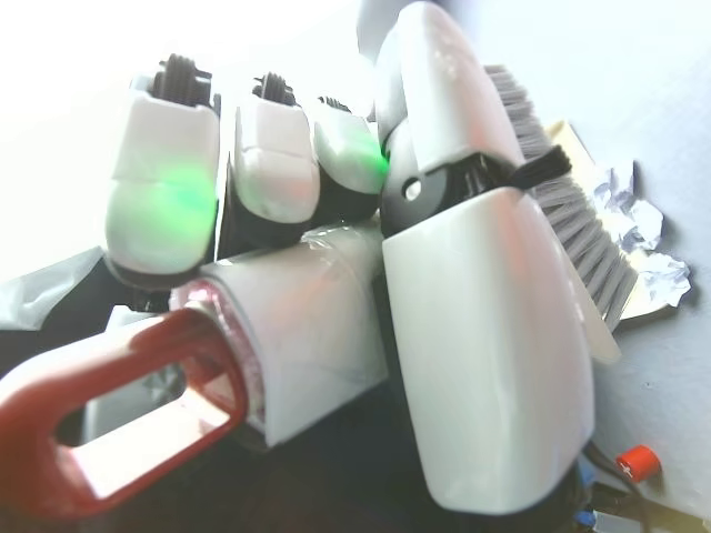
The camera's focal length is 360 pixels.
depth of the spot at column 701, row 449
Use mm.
279 mm
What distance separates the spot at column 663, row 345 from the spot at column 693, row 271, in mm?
77 mm
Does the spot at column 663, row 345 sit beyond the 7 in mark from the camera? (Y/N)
Y
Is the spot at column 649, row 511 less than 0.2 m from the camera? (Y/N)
N
